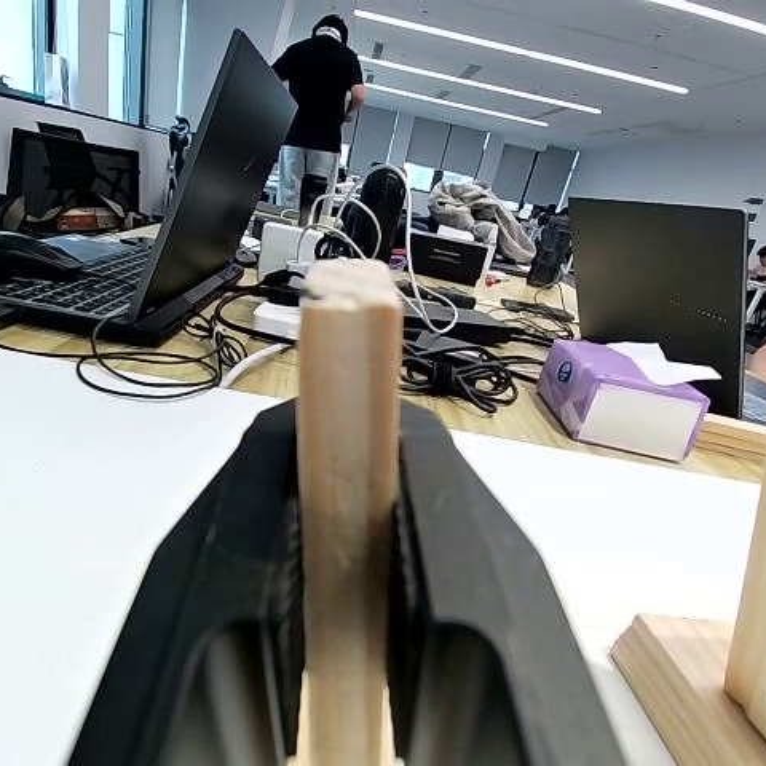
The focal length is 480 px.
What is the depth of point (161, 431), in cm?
30.5
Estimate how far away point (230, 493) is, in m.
0.066
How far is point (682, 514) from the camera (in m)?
0.333
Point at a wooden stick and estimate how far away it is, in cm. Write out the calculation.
Pixel: (347, 479)
Edge pixels: (301, 512), (392, 514)
Apparent size = √((392 - 301)² + (514 - 512)²) = 91 px
True size ≈ 1.2 cm
Depth = focal length · true size / apparent size = 480 · 1.2 / 91 = 6.3 cm
